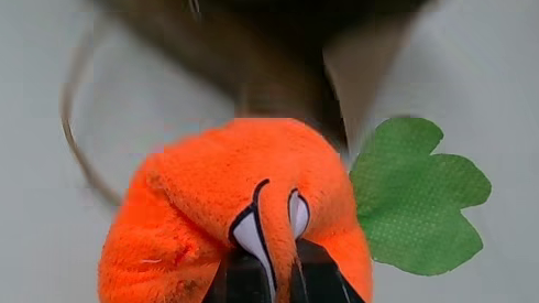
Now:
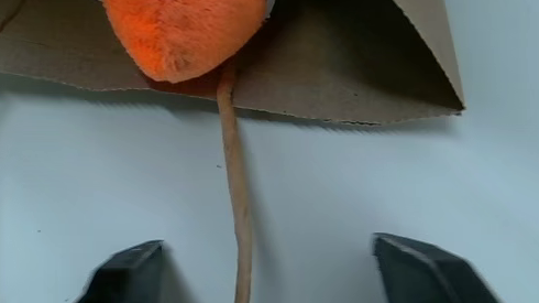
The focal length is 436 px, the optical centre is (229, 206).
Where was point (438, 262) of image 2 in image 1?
on the gripper
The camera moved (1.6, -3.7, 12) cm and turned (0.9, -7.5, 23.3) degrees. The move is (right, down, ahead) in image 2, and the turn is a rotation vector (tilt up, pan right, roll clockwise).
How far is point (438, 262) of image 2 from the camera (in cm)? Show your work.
Same point in image 1: it moves with the camera, so can't triangulate
Depth ≈ 7.7 cm
